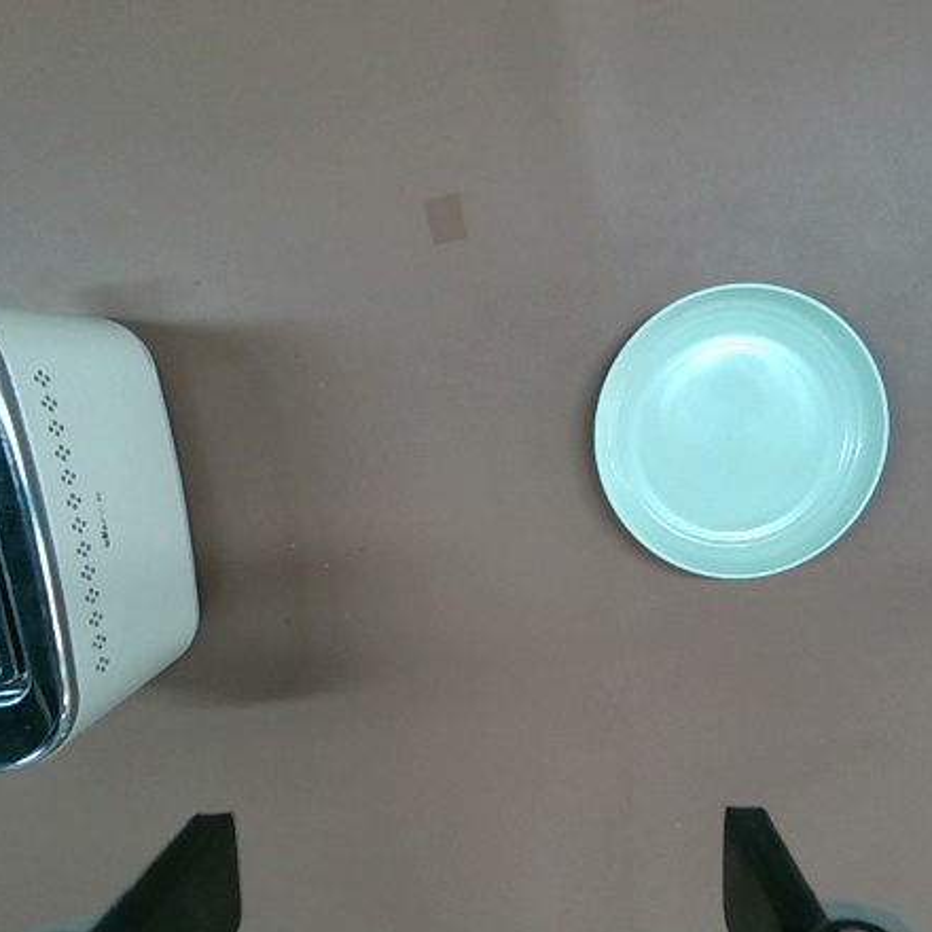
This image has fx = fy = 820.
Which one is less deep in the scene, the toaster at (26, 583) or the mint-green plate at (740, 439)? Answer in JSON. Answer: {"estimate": "toaster"}
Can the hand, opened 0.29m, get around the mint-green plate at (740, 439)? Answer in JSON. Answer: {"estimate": true}
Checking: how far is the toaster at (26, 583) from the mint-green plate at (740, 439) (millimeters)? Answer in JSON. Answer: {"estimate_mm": 439}
